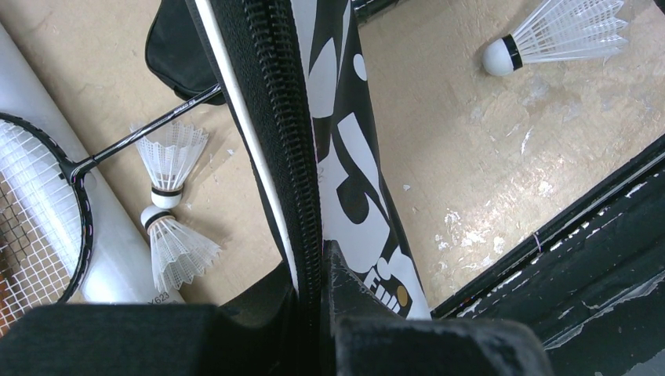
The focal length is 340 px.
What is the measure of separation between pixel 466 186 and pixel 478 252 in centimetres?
5.8

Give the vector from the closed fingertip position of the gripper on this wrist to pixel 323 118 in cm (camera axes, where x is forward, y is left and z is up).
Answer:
(0.1, -0.2, 5.7)

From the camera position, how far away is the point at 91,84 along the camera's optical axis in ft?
1.102

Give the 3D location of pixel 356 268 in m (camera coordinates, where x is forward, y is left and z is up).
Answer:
(0.171, -0.010, -0.039)

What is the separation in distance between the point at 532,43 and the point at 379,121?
0.122 metres

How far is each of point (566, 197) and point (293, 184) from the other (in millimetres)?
262

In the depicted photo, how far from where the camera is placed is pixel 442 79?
272 millimetres

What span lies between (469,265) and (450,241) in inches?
1.03

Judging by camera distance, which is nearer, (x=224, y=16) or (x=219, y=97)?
(x=224, y=16)

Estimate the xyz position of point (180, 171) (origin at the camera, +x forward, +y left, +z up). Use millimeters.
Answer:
(297, 139, 17)

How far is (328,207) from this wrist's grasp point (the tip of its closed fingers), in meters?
0.019

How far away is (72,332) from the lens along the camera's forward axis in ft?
0.105

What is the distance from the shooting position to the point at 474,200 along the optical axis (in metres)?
0.279

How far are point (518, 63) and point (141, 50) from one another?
0.331 meters

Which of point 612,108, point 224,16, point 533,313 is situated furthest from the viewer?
point 533,313

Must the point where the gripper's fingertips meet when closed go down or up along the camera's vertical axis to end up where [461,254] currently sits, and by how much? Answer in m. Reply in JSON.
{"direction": "down", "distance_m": 0.029}

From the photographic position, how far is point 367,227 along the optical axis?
18.2 centimetres

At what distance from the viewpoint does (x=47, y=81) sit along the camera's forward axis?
0.346 metres

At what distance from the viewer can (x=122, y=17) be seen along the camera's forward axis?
1.051 feet

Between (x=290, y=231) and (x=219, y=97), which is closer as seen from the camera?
(x=290, y=231)

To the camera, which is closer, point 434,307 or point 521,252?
point 521,252

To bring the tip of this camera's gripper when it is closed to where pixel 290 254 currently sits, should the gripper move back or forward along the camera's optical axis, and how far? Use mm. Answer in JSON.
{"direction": "back", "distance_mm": 57}

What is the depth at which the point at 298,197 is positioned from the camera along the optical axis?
88mm

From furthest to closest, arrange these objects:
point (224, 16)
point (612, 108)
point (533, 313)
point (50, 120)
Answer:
point (50, 120), point (533, 313), point (612, 108), point (224, 16)

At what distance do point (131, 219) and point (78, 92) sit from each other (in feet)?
0.469

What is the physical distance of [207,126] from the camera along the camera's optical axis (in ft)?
1.041

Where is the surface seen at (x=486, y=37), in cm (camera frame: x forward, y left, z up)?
(26.2, -11.7, 12.0)
